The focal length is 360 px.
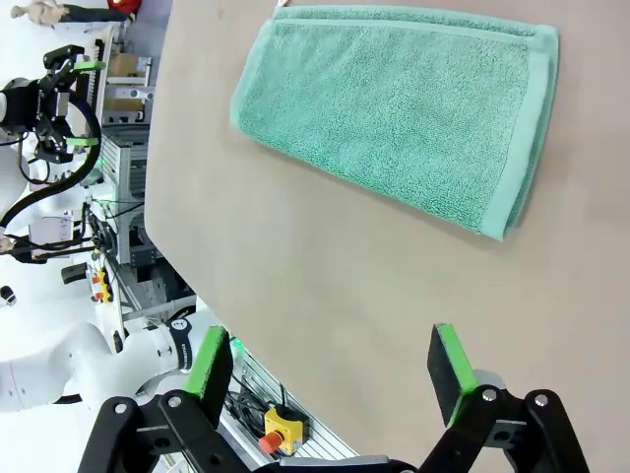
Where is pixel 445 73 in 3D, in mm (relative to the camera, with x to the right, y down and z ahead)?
(107, -143, 261)

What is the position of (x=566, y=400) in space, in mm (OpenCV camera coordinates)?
(202, 125, 219)

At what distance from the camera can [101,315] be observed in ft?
6.048

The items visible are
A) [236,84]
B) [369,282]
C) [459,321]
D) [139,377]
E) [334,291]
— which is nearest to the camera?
[459,321]

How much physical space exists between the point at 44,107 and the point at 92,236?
1.577 metres

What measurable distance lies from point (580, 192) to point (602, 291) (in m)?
0.073

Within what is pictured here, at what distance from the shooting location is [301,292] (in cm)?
43.0

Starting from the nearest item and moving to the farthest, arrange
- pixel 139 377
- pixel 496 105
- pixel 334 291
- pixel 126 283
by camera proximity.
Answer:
1. pixel 496 105
2. pixel 334 291
3. pixel 139 377
4. pixel 126 283

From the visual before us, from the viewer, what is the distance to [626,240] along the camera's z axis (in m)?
0.181

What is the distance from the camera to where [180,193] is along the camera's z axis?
645 mm

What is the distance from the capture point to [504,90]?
229mm

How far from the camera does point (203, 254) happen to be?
605 millimetres

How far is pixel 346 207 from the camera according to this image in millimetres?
362

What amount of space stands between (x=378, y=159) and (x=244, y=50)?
0.929 ft

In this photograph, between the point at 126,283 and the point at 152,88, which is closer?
the point at 152,88

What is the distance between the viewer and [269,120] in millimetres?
410

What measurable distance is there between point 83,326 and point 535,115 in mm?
861

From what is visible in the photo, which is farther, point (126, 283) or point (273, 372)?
point (126, 283)

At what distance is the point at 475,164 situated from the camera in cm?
25.8

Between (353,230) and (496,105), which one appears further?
(353,230)

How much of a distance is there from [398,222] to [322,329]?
166mm

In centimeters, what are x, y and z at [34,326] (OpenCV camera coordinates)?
(-331.8, 95.4, 318.5)

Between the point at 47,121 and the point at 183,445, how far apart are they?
451 millimetres
